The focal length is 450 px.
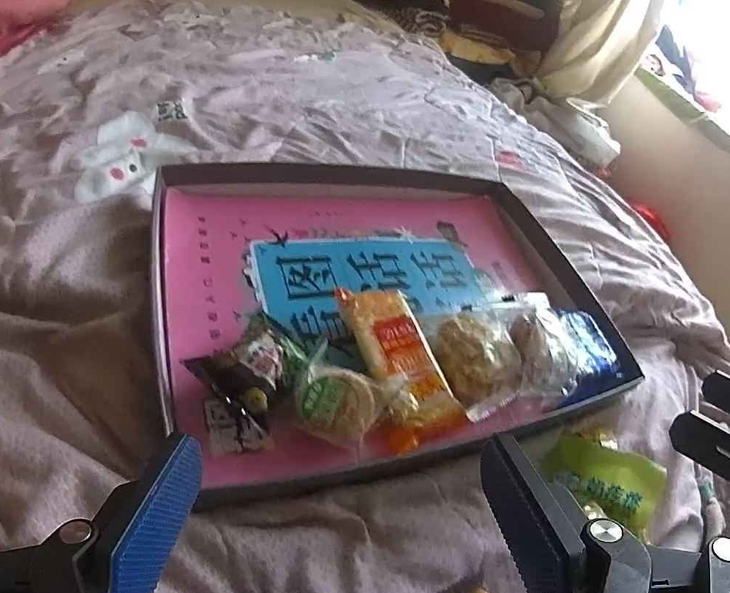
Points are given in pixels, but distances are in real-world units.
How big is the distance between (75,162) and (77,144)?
32 millimetres

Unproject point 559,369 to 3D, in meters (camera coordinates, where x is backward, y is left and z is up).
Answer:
(-0.243, -0.113, -0.041)

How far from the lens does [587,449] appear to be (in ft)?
0.78

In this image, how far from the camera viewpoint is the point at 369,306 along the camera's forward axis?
0.820ft

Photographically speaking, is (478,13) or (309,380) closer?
(309,380)

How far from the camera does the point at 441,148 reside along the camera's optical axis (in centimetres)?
51.0

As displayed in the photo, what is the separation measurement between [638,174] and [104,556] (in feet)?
6.53

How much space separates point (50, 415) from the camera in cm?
17.1

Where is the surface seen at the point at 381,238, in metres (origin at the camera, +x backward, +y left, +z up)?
(-0.334, -0.012, 0.043)

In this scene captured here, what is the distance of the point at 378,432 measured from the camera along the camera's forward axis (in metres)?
0.21

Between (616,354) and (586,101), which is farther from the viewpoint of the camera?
(586,101)

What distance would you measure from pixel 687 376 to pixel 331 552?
38.0 cm

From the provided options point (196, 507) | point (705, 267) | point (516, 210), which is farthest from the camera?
point (705, 267)

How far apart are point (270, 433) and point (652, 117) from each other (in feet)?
6.41

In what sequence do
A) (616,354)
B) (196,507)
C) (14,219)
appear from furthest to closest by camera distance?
(616,354), (14,219), (196,507)

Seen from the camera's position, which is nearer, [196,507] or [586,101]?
[196,507]

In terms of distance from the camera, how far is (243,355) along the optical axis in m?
0.20

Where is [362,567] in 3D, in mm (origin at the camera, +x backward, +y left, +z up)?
(-177, 0, -121)

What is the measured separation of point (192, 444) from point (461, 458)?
15.4 centimetres

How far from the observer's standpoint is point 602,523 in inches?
2.82

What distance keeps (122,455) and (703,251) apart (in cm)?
184.5

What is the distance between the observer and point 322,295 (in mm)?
280

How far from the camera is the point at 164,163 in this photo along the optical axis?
0.32m
